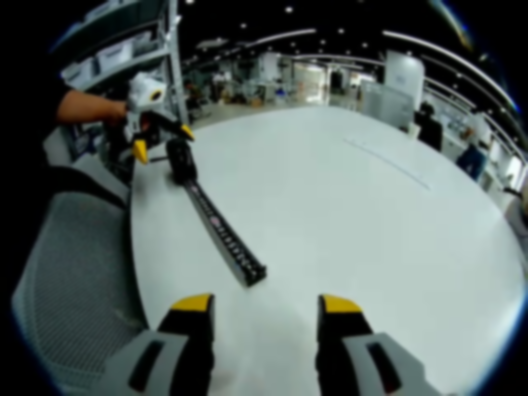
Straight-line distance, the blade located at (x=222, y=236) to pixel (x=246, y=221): 42 millimeters.
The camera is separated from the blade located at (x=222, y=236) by 215 millimeters.
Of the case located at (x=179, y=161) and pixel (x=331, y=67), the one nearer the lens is the case located at (x=179, y=161).
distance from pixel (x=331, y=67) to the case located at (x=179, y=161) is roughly 6155 millimeters
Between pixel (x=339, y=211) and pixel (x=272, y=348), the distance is 205 millimeters.
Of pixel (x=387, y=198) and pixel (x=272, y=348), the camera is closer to pixel (x=272, y=348).
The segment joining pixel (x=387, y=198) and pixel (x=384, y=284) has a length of 173 millimeters.
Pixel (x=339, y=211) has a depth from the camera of 247 millimeters.
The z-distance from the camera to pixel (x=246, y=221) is 241 millimeters.
